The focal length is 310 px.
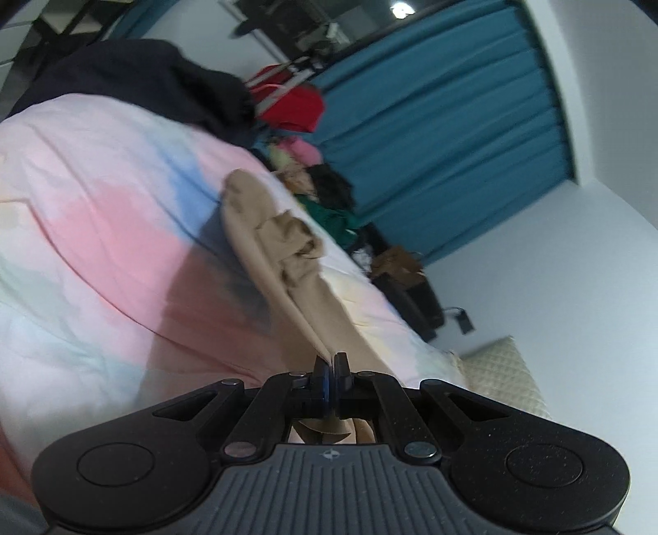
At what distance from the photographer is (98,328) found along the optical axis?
223 millimetres

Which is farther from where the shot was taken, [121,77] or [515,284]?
[515,284]

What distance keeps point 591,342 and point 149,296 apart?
2.038 m

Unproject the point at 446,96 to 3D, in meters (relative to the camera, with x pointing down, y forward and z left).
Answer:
(-1.170, 1.536, -0.715)

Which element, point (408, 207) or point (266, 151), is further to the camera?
point (408, 207)

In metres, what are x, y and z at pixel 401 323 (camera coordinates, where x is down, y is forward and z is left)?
(0.144, 1.180, -0.282)

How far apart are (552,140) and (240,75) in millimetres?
2268

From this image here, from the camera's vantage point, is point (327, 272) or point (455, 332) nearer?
point (327, 272)

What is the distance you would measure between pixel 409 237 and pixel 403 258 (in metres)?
0.353

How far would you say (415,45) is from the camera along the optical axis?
128.9cm

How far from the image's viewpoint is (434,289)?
2362 mm

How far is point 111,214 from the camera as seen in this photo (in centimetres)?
28.5

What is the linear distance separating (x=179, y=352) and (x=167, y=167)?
0.305 metres

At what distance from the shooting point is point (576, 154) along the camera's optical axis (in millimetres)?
1685

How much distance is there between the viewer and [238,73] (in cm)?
138.5

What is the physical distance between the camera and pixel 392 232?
223.9 centimetres

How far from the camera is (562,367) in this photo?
1362mm

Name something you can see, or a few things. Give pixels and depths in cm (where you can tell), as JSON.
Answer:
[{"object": "blue curtain", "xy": [444, 124], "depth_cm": 166.5}, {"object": "pastel tie-dye bed cover", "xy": [95, 231]}]
